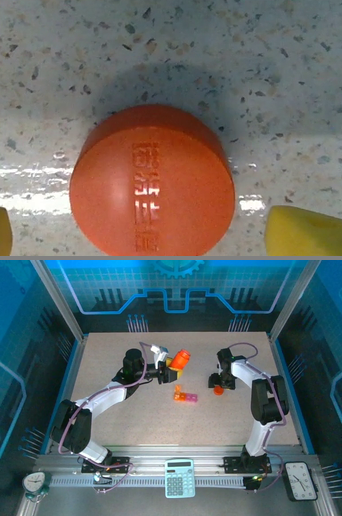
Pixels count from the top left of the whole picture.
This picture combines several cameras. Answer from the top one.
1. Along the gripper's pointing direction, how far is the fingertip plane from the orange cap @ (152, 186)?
1.2cm along the approach axis.
